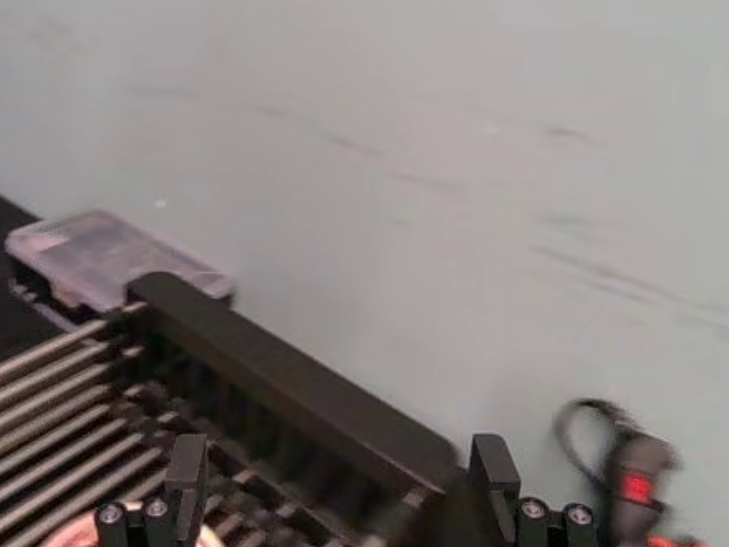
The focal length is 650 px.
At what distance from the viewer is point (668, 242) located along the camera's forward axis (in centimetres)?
30.1

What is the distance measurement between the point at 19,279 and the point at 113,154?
0.12m

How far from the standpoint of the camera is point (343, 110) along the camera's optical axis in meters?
0.38

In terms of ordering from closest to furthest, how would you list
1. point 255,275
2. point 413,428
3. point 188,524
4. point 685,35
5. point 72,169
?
point 188,524 → point 685,35 → point 413,428 → point 255,275 → point 72,169

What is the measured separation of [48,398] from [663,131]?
0.33 meters

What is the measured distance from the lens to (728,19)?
26.1 cm

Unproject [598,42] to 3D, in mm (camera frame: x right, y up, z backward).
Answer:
(102, 101, -289)

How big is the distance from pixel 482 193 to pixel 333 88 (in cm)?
10.7

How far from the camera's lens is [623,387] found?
13.29 inches

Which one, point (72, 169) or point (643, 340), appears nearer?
point (643, 340)

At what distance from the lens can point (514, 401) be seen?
378 millimetres

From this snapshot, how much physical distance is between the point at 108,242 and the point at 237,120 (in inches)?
5.96

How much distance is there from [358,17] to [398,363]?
209 mm

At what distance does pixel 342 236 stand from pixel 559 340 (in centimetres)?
14.3

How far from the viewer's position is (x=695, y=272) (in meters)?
0.30

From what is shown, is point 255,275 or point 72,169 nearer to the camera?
point 255,275

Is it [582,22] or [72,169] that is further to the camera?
[72,169]

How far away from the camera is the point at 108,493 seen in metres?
0.34

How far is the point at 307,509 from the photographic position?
1.128 feet

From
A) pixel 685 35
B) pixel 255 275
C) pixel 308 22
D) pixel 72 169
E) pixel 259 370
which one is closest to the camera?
pixel 685 35

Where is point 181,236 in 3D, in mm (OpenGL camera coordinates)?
(-143, 29, -501)

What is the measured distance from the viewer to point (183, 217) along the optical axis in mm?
492

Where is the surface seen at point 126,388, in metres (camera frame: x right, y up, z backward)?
(-0.148, -0.072, -0.399)
